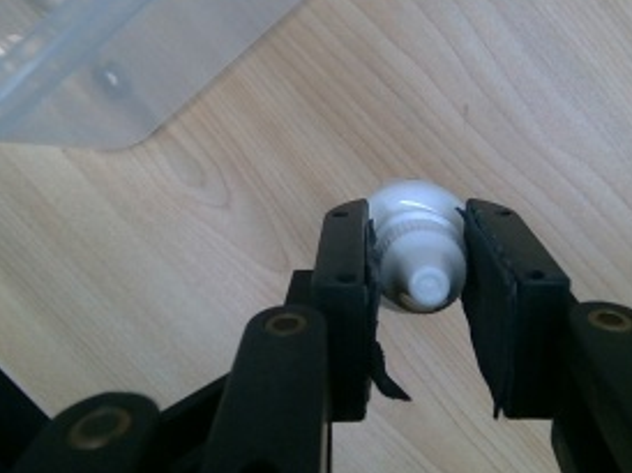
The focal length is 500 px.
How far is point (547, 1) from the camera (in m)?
0.21
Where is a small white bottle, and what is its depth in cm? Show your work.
Position in the image: (416, 243)
Edge pixels: (377, 246), (464, 246)
Size in pixels = 464 − 377 = 87 px
Physical size ≈ 1.7 cm
Distance = focal length × physical size ÷ size in pixels = 500 × 1.7 ÷ 87 = 9.8 cm
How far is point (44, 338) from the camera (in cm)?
20.9
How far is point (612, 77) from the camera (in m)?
0.22
